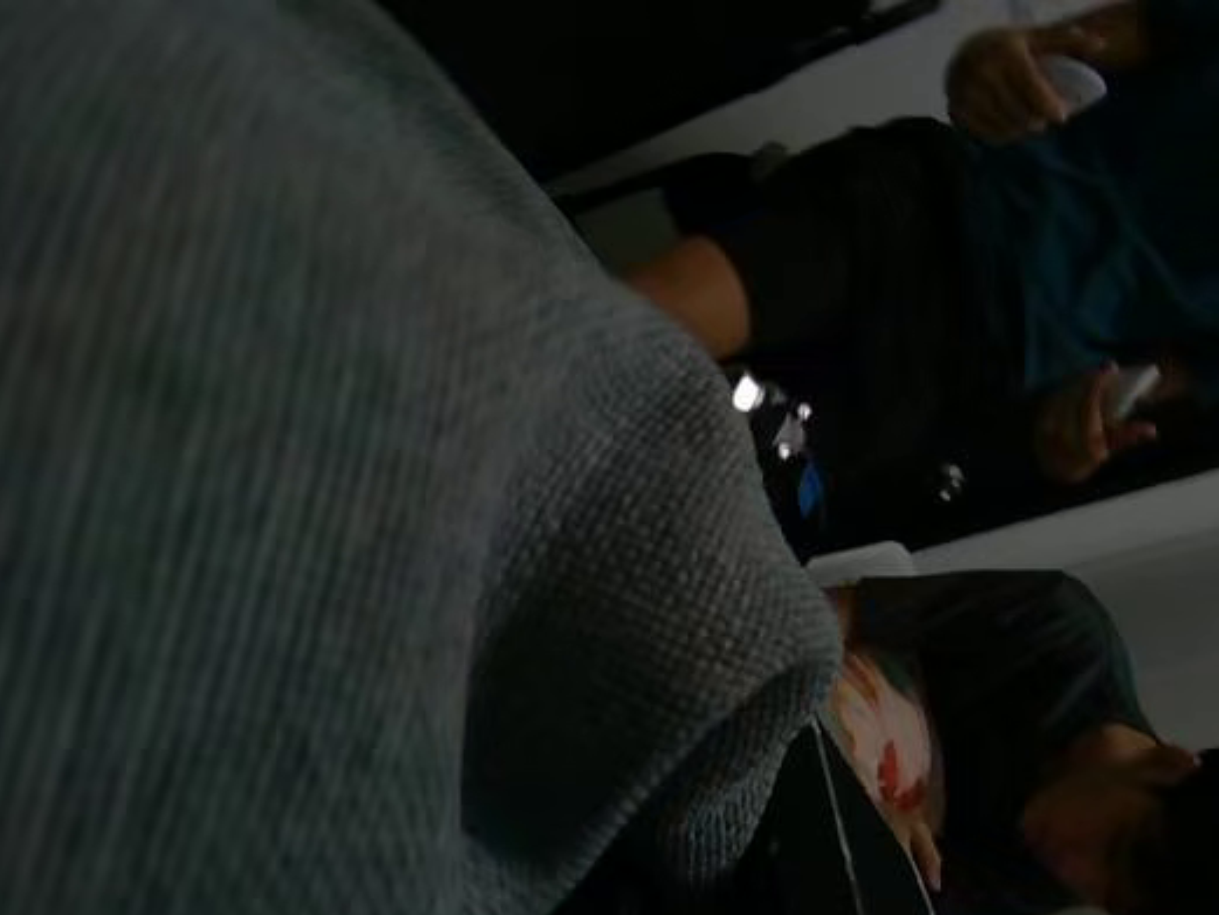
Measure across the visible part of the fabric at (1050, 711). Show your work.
Real span ≈ 19.7 cm
Opposite edges: (944, 752), (1132, 681)
Apparent span = √((1132 − 944)² + (752 − 681)²) = 201 px
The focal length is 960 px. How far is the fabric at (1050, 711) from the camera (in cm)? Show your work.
Distance = focal length × real span / apparent span = 960 × 19.7 / 201 = 94.1 cm
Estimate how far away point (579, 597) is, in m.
0.065
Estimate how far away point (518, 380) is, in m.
0.062
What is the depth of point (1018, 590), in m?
0.931
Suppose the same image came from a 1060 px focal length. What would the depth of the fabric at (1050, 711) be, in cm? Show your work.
Distance = focal length × real span / apparent span = 1060 × 19.7 / 201 = 103.9 cm
